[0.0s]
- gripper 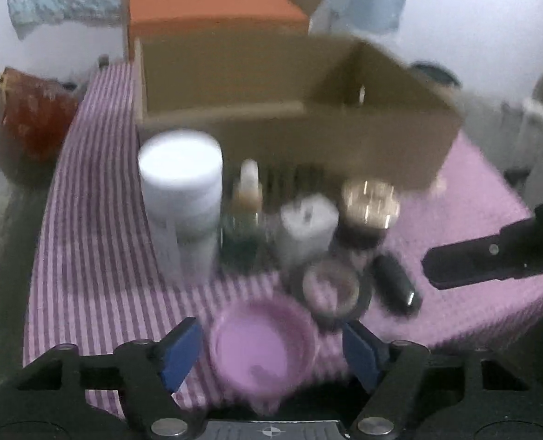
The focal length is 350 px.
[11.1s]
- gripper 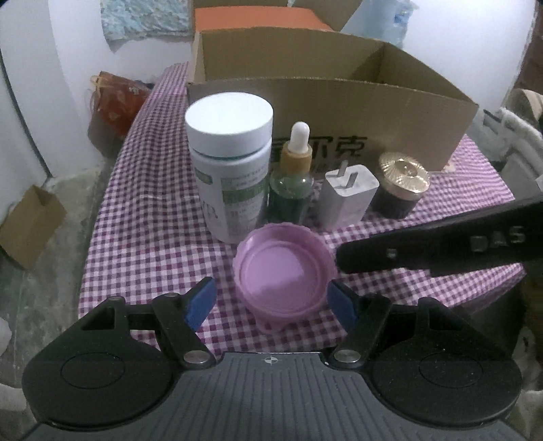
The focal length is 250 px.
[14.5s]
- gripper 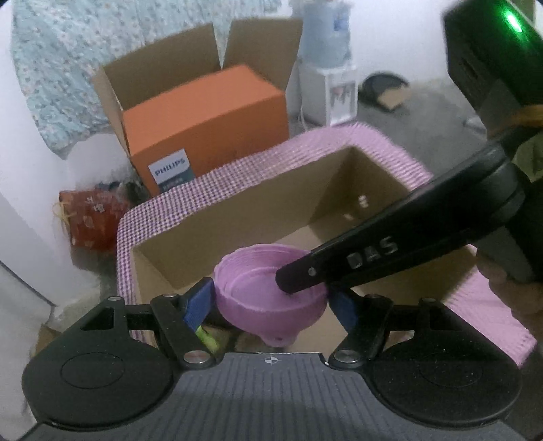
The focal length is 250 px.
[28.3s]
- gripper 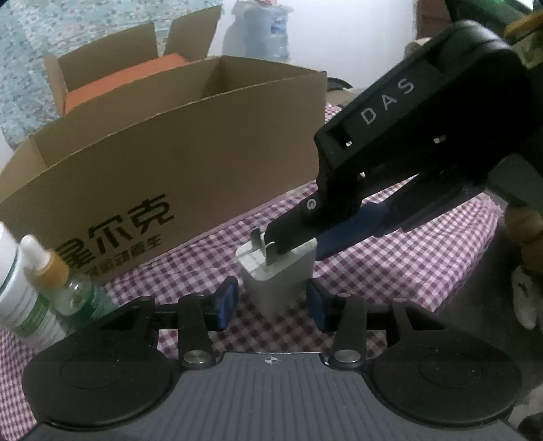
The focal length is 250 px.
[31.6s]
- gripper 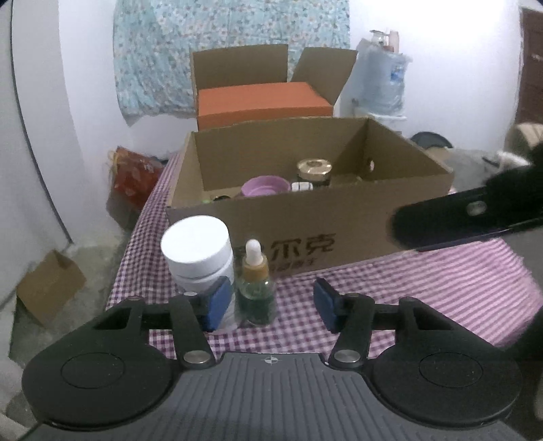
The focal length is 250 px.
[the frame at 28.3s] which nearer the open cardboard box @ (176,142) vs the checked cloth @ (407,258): the open cardboard box
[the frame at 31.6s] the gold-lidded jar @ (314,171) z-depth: 37 centimetres
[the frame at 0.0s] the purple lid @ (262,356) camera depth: 23 centimetres
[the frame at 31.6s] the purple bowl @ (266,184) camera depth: 40 centimetres
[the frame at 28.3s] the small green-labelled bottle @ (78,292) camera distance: 11 centimetres
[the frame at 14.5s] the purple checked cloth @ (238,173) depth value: 47 centimetres
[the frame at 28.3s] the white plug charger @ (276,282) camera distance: 13 centimetres
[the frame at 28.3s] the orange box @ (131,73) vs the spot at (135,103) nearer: the spot at (135,103)
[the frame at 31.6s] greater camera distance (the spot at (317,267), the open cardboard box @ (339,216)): the spot at (317,267)
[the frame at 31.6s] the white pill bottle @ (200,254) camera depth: 16 centimetres
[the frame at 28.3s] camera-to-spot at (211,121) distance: 15 centimetres
